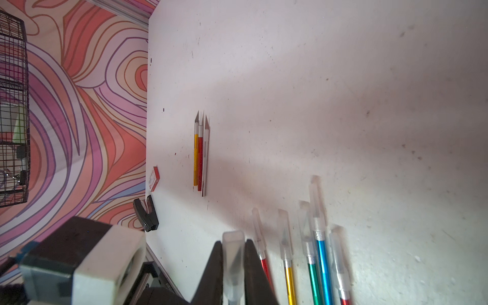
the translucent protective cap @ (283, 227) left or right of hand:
right
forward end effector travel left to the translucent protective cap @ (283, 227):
78 mm
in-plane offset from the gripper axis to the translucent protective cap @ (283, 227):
54 mm right / 71 mm down
